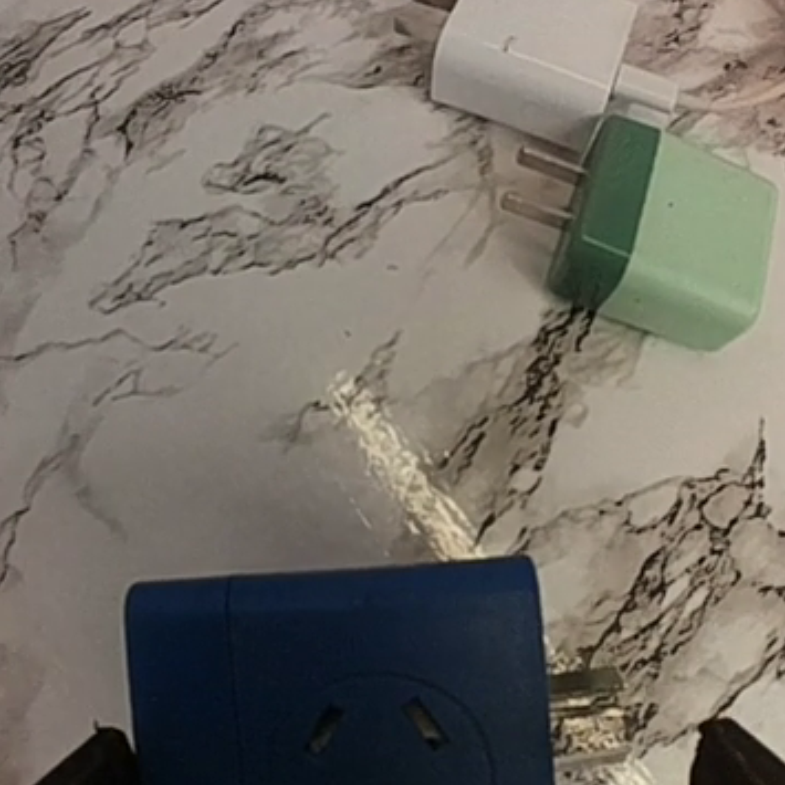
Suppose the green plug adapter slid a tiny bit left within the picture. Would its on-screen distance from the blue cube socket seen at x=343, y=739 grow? No.
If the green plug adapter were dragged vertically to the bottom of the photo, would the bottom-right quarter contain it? Yes.
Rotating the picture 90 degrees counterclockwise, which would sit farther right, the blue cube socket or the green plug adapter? The blue cube socket.
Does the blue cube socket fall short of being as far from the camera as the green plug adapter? Yes.
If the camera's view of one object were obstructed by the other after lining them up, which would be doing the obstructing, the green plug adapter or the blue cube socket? The blue cube socket.
